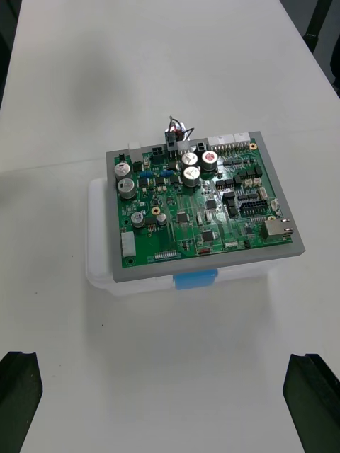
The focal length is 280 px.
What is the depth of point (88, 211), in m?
0.336
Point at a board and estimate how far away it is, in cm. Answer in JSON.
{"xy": [203, 219], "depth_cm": 29.7}
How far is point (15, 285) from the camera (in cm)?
41.3
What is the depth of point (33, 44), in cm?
71.2
